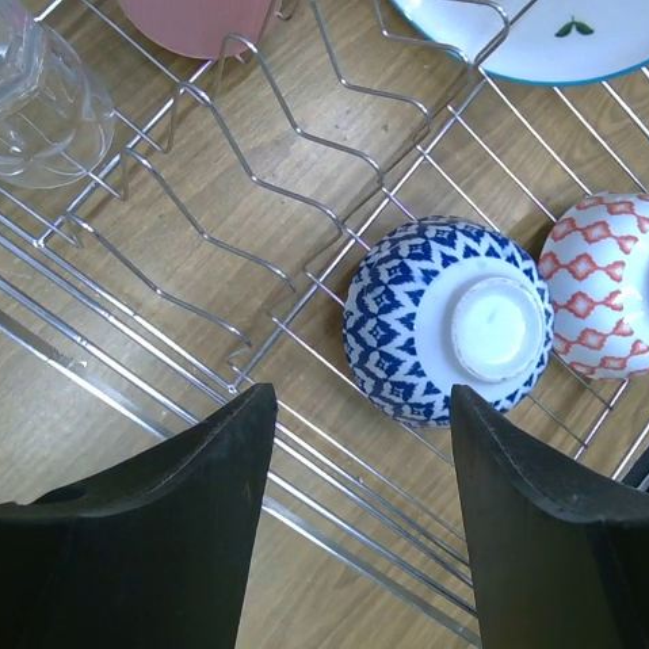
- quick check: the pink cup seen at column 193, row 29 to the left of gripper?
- Yes
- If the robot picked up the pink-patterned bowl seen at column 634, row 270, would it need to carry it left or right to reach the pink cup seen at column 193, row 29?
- Left
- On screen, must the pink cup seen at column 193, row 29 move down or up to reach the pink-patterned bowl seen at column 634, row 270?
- Down
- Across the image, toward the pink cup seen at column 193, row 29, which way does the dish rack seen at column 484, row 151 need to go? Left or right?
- Left
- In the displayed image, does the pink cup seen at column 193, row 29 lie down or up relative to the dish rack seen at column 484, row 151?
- Up
